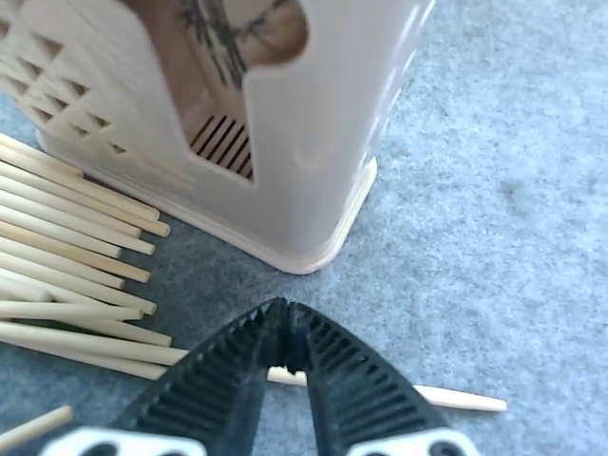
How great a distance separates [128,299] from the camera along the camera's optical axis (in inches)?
6.32

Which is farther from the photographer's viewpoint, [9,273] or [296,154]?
[9,273]

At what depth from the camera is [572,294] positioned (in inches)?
7.05

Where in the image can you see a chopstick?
(456, 398)

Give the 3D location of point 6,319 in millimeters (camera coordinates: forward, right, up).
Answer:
(154, -111, -33)

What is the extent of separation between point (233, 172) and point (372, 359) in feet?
0.217

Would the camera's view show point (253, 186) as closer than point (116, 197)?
Yes

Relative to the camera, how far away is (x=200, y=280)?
168 millimetres

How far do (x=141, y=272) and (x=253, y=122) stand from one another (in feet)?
0.321

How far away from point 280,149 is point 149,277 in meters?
0.096

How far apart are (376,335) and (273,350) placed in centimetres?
6.8

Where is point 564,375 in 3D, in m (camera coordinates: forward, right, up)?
(0.165, 0.096, -0.057)

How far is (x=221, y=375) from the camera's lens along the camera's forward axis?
91 millimetres

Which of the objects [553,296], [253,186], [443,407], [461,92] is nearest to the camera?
[253,186]

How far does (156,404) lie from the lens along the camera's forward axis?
0.082 metres

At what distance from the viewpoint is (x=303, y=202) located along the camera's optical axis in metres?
0.123

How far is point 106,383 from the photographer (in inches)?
5.93

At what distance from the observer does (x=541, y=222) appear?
19.2cm
